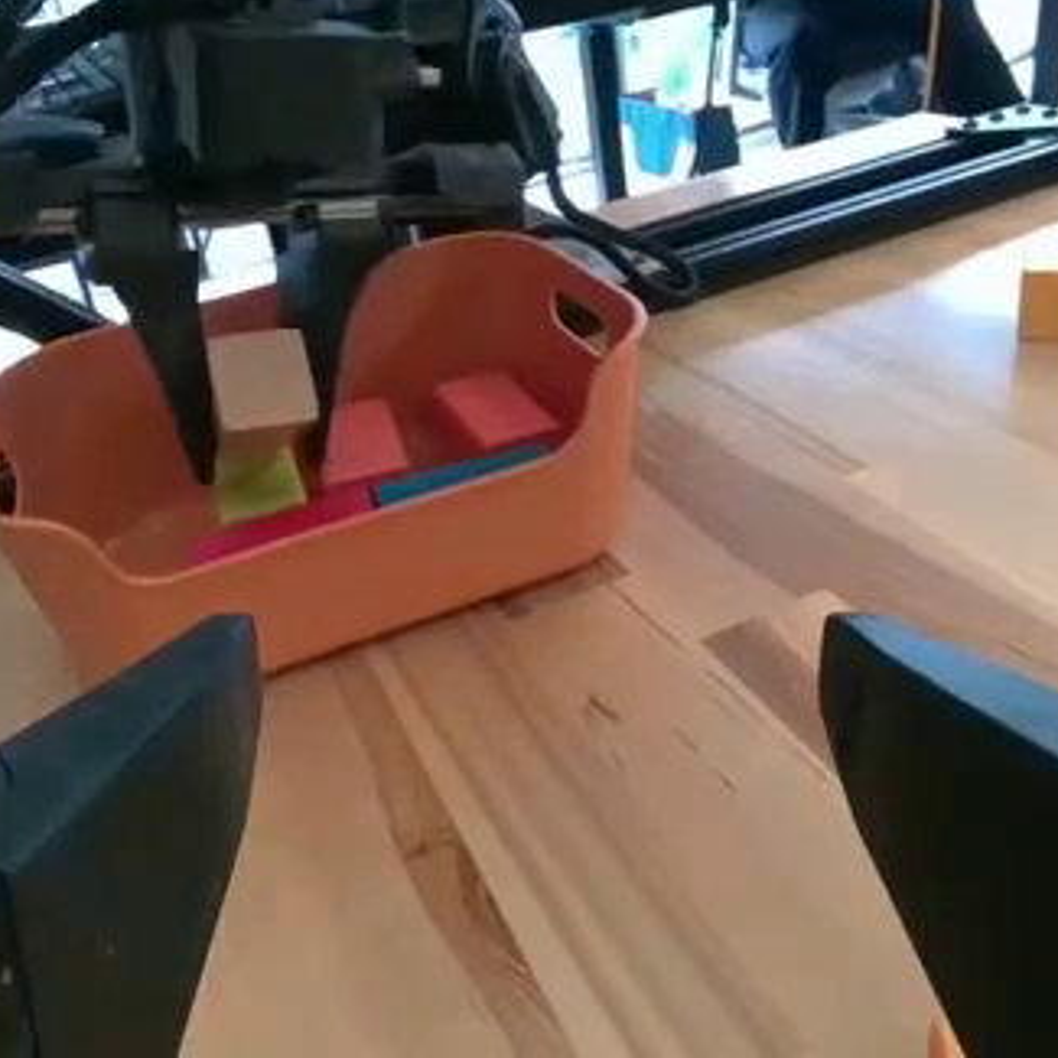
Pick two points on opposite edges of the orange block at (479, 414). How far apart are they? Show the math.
Actual size ≈ 3.5 cm
Opposite edges: (443, 423), (535, 401)
Size in pixels = √((535 − 443)² + (423 − 401)²) = 95 px
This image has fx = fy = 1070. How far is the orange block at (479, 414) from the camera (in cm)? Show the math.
Distance from the camera = focal length × actual size / size in pixels = 1070 × 3.5 / 95 = 39.4 cm
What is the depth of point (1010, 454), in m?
0.36
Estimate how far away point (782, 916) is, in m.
0.23
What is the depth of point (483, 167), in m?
0.34
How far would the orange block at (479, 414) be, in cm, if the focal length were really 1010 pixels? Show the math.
Distance from the camera = focal length × actual size / size in pixels = 1010 × 3.5 / 95 = 37.2 cm
